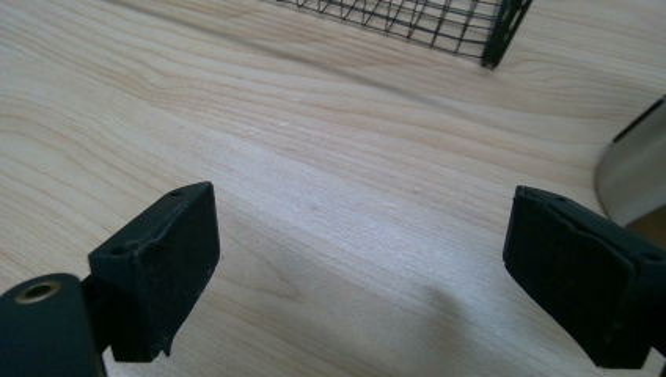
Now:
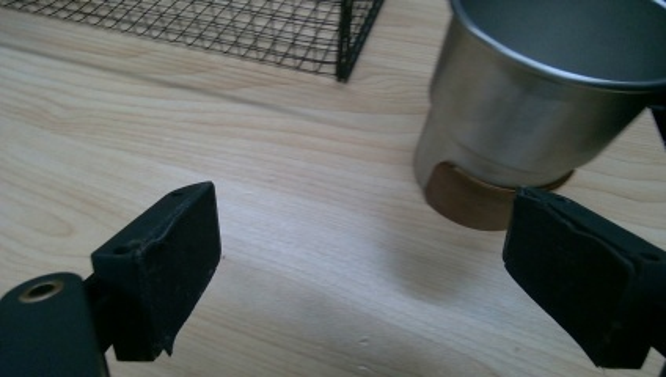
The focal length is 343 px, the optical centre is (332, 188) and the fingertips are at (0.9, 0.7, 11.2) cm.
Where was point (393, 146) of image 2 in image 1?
[564, 160]
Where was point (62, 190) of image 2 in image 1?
[165, 178]
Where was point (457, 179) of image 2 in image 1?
out of view
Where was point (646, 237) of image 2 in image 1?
out of view
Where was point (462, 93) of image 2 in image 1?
out of view
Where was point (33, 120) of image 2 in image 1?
[129, 87]
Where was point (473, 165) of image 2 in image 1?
out of view
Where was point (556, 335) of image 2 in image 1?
out of view
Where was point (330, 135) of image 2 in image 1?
[482, 138]
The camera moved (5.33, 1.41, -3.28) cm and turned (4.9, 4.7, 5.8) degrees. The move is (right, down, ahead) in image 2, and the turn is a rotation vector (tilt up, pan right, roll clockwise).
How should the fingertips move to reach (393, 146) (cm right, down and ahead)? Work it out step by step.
Same point in image 1: (564, 160)
Lens distortion: small
With the camera's turn undone = (564, 160) rotated by (-4.9, -4.7, -5.8) degrees = (522, 169)
Parallax in x = 522 - 393 = 129 px
Pixels from centre = 522 - 332 = 190 px
Depth = (focal length * move right - pixels from centre * move ahead) / parallax = (343 * 5.33 - 190 * (-3.28)) / 129 = (1828.19 - (-623.2)) / 129 = 2451.39 / 129 = 19.0 cm
Right of the camera = (x - centre x) * depth / focal length = (393 - 332) * 19.0 / 343 = 3.4 cm
Down from the camera = (y - centre y) * depth / focal length = (146 - 188) * 19.0 / 343 = -2.3 cm
From the fingertips = (right, down, depth) - fingertips = (3.4, -2.3, 19.0) - (0.9, 0.7, 11.2) = (2.5, -3.0, 7.8) cm
Between the fingers? no
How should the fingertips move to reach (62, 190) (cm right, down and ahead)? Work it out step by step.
Same point in image 1: (165, 178)
Lens distortion: small
With the camera's turn undone = (165, 178) rotated by (-4.9, -4.7, -5.8) degrees = (129, 227)
Parallax in x = 129 - 62 = 67 px
Pixels from centre = 129 - 332 = -203 px
Depth = (focal length * move right - pixels from centre * move ahead) / parallax = (343 * 5.33 - (-203) * (-3.28)) / 67 = (1828.19 - 665.84) / 67 = 1162.35 / 67 = 17.3 cm
Right of the camera ≈ -13.8 cm
Down from the camera ≈ 0.1 cm
From the fingertips = (right, down, depth) - fingertips = (-13.8, 0.1, 17.3) - (0.9, 0.7, 11.2) = (-14.7, -0.6, 6.1) cm
Between the fingers? no
